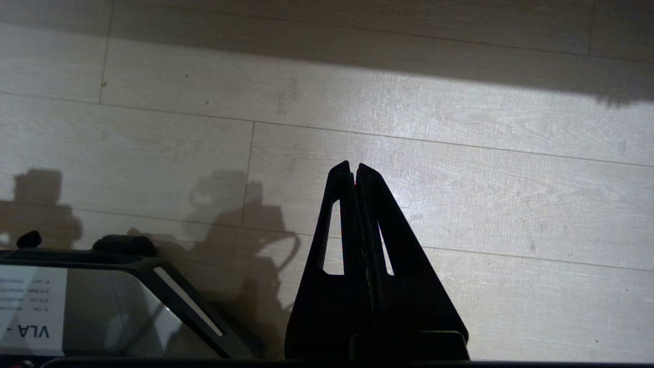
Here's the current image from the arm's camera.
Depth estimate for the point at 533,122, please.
approx. 632 millimeters
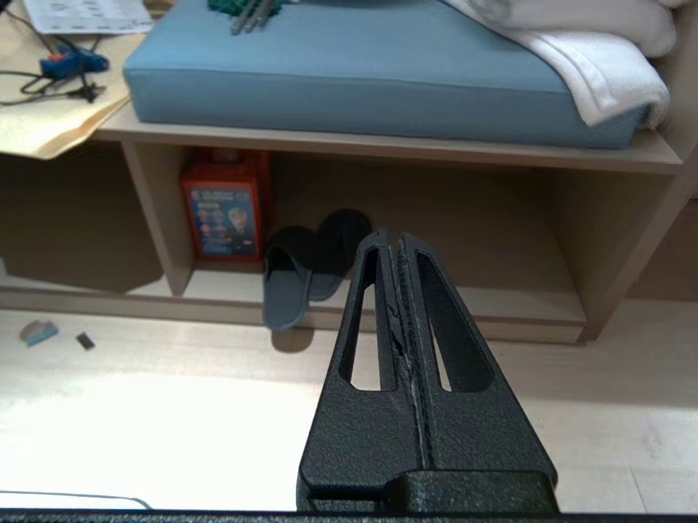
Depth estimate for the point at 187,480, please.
approx. 753 millimeters
